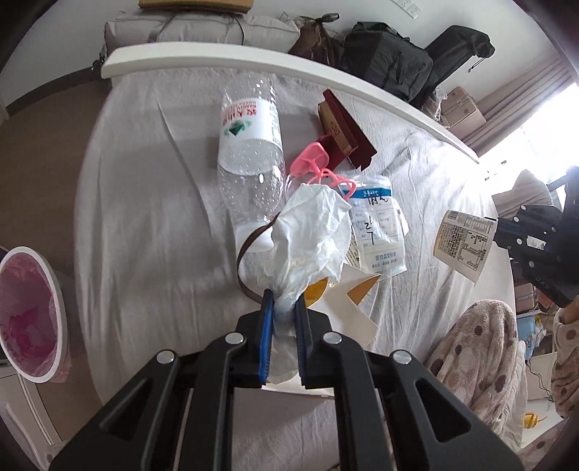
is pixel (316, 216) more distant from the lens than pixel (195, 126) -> No
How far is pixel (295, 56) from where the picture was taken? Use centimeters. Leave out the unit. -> 31.2
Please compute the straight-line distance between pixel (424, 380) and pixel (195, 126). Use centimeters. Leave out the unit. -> 29.1
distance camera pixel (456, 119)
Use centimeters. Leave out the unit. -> 117.9
